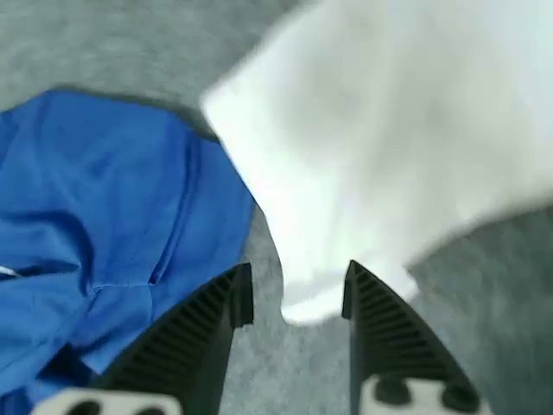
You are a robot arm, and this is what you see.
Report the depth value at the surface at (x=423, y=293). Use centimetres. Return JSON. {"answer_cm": 21.0}
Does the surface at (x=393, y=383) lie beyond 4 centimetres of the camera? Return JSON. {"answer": true}
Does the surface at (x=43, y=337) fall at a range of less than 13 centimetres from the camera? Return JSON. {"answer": false}
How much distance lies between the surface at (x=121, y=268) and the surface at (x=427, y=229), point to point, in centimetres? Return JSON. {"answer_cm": 18.2}
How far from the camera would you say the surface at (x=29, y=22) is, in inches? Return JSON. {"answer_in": 10.3}
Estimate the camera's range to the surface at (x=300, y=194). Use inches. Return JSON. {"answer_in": 8.8}
